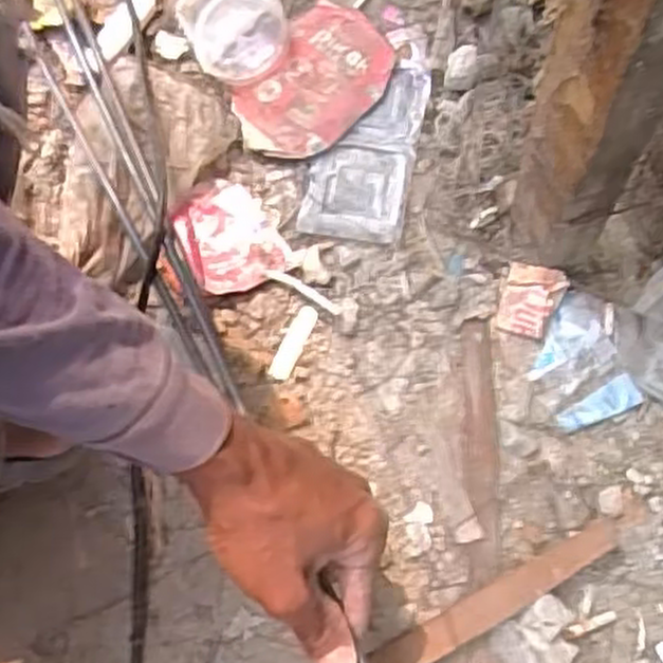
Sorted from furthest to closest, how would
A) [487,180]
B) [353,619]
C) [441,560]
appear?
[487,180] > [441,560] > [353,619]

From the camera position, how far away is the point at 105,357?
0.362 metres

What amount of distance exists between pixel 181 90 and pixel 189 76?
0.034 metres

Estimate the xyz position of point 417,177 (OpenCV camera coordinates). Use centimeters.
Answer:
(6.7, -12.1, 64.3)

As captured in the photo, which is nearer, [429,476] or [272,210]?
[429,476]

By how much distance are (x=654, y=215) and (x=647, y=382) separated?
12.2 cm

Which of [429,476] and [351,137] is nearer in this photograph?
[429,476]

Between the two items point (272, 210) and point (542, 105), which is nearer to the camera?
point (542, 105)

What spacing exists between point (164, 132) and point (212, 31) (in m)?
0.101

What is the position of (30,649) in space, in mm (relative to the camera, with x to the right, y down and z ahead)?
(-186, 198, 539)

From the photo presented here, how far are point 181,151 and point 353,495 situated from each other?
32.1cm

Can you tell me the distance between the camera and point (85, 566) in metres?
0.577

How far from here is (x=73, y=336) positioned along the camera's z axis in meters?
0.352

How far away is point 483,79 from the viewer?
66.3 cm

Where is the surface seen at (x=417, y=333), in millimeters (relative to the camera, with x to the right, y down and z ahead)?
(64, 2, 616)

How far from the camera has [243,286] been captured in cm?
61.6

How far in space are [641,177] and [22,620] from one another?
50.6 centimetres

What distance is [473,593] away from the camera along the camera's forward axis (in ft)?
1.809

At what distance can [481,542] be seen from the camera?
1.856 feet

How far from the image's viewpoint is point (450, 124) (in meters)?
0.654

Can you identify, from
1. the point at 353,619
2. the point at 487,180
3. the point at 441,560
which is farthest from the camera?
the point at 487,180

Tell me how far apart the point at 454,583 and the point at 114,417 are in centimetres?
29.0

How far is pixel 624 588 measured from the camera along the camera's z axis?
55.6 centimetres
